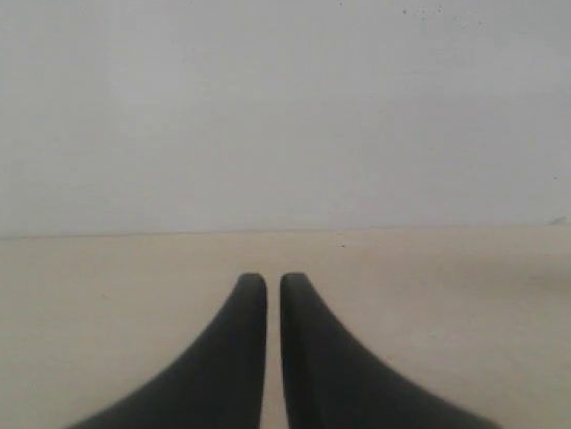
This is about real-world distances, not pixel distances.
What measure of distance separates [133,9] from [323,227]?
13.68 inches

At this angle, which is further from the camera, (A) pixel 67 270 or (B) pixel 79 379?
(A) pixel 67 270

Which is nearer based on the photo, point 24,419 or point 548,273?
point 24,419

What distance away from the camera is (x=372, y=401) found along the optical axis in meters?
0.07

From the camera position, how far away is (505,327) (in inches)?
20.08

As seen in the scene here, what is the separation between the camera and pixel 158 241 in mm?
674

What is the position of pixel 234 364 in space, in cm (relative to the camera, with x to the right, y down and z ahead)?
(-0.7, 2.2, 7.5)

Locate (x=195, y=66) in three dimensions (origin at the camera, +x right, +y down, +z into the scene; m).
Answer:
(-0.104, -0.171, 0.582)

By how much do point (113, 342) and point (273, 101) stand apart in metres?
0.31

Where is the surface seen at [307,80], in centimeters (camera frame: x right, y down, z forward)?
(2.6, -15.6, 59.2)

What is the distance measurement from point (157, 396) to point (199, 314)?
0.47m

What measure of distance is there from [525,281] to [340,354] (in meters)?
0.57

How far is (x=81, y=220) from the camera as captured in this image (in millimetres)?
663

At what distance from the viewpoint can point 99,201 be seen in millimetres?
652

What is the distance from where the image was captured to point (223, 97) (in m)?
0.60

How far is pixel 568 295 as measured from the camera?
56.4 cm

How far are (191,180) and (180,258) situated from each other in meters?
0.10

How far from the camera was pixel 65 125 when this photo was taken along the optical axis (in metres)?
0.61

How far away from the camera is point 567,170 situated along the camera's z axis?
647mm

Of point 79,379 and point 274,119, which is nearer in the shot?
point 79,379

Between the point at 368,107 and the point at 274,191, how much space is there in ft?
0.51
